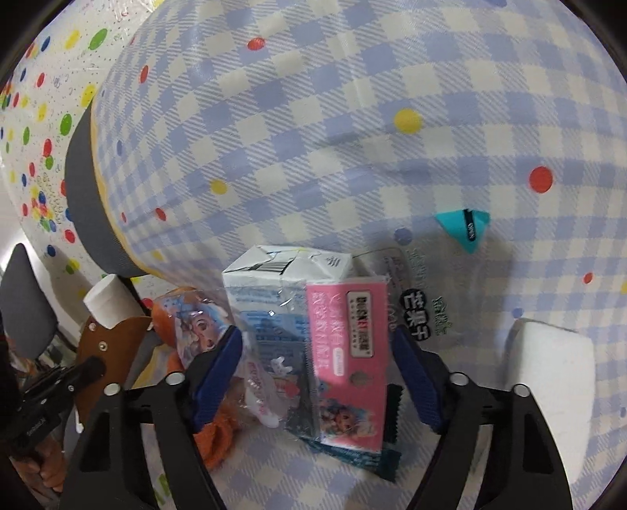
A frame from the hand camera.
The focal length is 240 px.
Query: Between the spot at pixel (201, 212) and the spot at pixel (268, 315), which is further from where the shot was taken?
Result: the spot at pixel (201, 212)
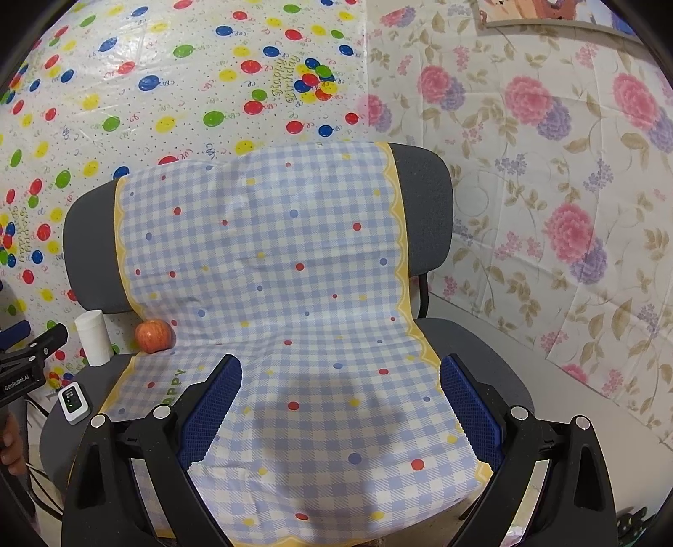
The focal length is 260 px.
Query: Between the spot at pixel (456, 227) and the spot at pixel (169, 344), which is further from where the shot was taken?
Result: the spot at pixel (456, 227)
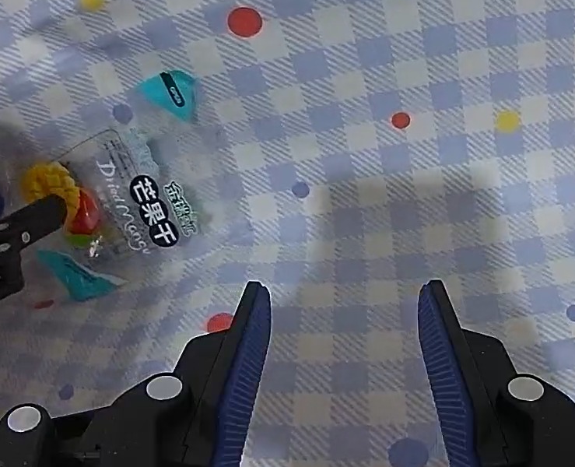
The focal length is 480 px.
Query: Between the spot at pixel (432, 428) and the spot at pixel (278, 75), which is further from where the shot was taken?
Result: the spot at pixel (278, 75)
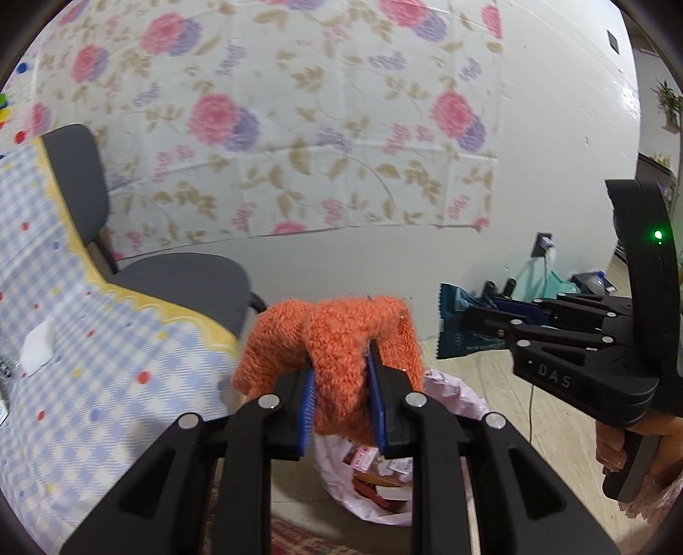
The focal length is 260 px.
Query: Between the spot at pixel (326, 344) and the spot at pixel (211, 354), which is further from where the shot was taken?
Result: the spot at pixel (211, 354)
